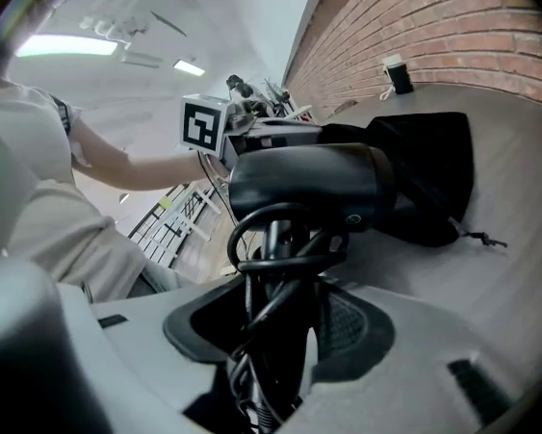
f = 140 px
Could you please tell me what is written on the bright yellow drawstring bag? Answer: The drawstring bag is black, not yellow.
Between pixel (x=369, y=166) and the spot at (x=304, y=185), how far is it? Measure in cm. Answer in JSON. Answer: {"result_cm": 5}
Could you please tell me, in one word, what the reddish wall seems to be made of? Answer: Brick
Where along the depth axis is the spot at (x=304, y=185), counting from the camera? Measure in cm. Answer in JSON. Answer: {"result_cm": 10}
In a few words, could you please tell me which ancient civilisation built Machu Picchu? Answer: The Inca civilisation
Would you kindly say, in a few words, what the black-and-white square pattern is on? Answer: On a white cube-shaped block
